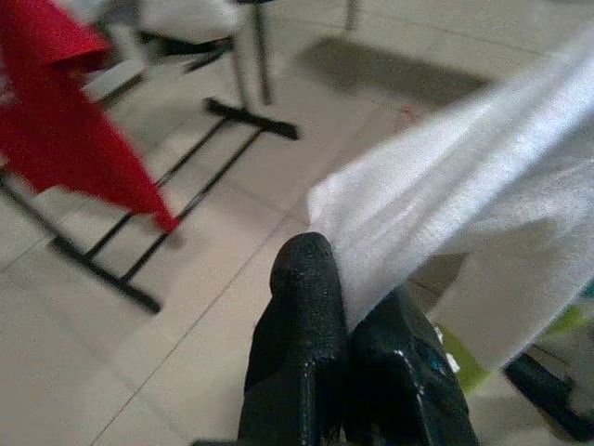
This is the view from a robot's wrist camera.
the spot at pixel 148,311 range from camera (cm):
86.8
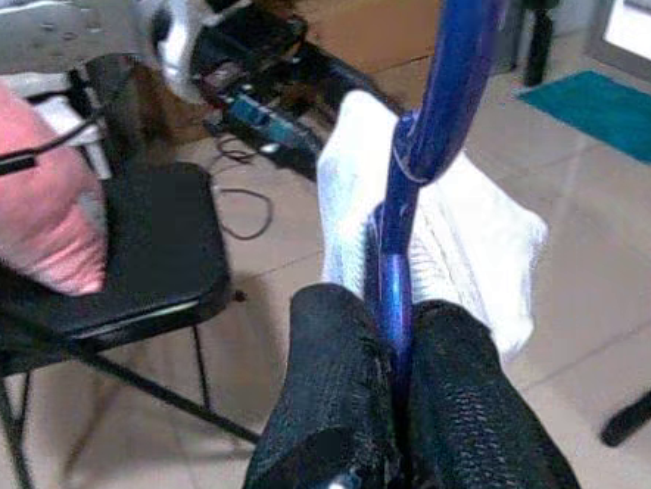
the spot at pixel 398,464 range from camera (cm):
6.4
